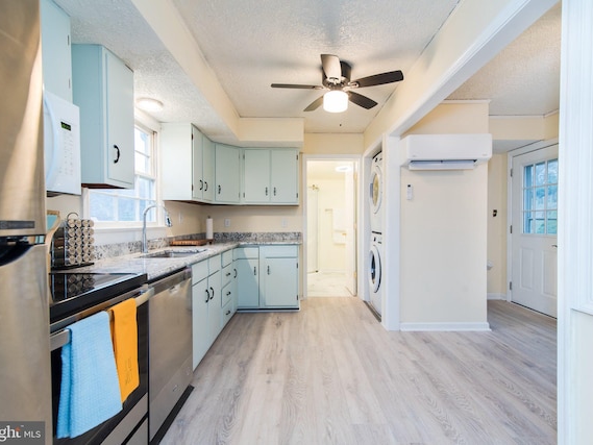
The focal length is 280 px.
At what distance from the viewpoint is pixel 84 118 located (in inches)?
62.5

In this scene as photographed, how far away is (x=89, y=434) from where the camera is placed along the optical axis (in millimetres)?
989

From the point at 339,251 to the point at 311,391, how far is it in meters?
4.84

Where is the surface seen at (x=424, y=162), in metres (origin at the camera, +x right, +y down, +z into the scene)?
(1.31, -0.61, 2.81)

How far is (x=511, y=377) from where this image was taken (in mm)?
2014

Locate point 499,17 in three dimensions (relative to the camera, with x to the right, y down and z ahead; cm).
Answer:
(95, -96, 128)

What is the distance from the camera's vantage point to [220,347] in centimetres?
260

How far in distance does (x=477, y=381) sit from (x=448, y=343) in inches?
25.2

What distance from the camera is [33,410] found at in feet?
2.40

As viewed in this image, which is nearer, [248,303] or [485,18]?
[485,18]

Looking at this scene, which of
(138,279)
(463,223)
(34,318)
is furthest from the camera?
(463,223)

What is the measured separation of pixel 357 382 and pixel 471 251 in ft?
6.07

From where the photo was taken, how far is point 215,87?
100 inches

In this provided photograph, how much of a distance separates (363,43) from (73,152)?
1.94 meters

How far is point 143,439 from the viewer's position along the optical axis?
1337 mm

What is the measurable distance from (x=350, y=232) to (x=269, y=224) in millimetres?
1370

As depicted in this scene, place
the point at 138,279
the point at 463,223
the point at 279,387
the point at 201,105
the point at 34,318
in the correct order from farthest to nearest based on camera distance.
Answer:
1. the point at 463,223
2. the point at 201,105
3. the point at 279,387
4. the point at 138,279
5. the point at 34,318

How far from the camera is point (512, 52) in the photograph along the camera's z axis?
212cm

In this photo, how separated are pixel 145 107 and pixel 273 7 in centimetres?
139

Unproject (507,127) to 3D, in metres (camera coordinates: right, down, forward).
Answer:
(2.67, -1.20, 3.46)

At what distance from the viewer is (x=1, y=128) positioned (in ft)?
2.16
